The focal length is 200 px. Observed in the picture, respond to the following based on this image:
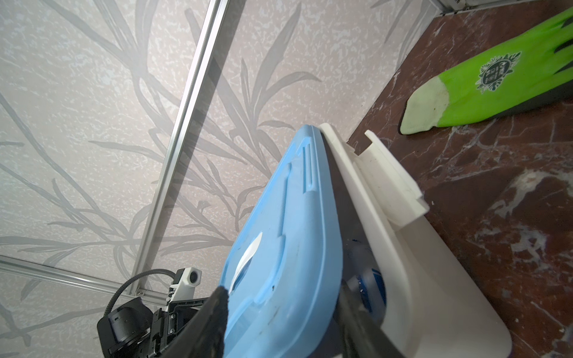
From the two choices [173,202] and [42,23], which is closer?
[42,23]

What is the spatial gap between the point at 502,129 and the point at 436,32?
0.845 feet

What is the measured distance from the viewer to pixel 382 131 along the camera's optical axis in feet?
1.354

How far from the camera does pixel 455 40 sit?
0.335 m

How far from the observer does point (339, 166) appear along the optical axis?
18.0 cm

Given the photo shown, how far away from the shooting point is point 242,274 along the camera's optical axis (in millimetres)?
216

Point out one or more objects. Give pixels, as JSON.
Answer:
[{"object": "bottle", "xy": [373, 286]}]

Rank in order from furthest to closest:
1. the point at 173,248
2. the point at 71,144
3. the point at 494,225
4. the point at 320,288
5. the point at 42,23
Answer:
the point at 173,248 > the point at 71,144 > the point at 42,23 > the point at 494,225 > the point at 320,288

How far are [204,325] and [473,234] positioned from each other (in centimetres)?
28.0

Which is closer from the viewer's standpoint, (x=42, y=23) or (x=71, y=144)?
(x=42, y=23)

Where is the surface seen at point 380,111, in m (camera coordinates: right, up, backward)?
(0.222, 0.141, -0.441)

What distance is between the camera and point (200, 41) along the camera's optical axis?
40.3cm

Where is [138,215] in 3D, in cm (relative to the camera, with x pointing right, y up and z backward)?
(-45.5, -10.6, -65.5)

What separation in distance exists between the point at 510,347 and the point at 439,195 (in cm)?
15.0

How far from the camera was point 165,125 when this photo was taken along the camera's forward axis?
520 mm

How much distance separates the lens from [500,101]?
23.0 cm

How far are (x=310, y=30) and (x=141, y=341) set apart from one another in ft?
2.148

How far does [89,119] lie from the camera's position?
501 mm
